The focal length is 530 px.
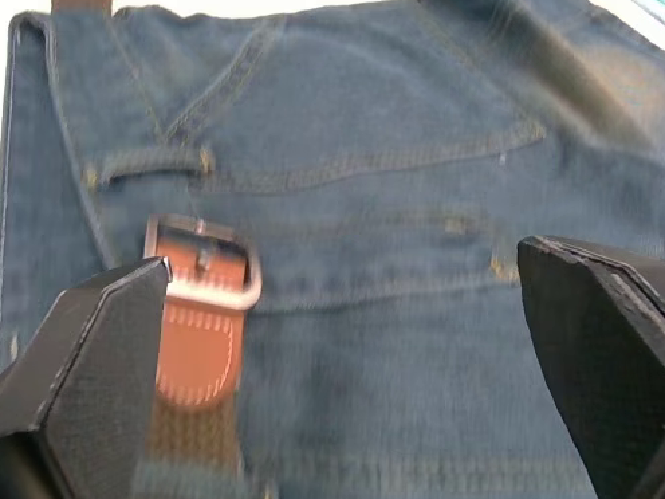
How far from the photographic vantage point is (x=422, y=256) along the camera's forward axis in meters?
0.247

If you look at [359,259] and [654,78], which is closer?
[359,259]

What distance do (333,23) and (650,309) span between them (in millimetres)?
317

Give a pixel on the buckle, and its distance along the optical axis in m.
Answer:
(203, 263), 0.207 m

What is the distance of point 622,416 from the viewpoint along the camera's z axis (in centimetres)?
7.1

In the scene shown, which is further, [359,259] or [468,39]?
[468,39]

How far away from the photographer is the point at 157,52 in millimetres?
291

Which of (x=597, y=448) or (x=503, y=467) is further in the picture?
(x=503, y=467)

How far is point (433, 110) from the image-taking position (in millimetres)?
323

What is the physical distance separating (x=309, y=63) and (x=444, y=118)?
0.089 m

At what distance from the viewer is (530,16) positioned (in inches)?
13.38

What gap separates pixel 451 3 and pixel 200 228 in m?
0.253

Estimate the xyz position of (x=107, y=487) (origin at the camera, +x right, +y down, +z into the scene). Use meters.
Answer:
(-0.031, 0.033, 0.071)

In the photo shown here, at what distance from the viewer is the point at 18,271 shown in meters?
0.203

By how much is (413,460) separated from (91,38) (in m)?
0.265

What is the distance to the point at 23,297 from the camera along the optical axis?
0.652 ft

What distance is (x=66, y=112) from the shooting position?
25.0 cm

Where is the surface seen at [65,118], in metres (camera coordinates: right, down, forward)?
(-0.129, -0.063, 0.248)
